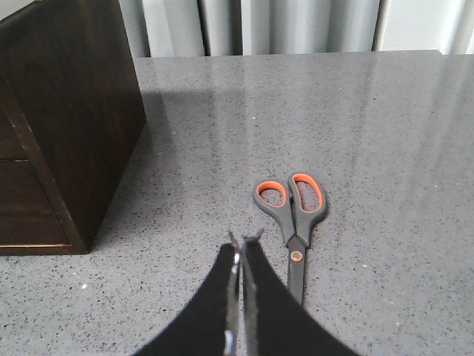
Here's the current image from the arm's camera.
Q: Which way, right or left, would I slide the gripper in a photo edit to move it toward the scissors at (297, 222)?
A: right
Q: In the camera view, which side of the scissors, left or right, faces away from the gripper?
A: right
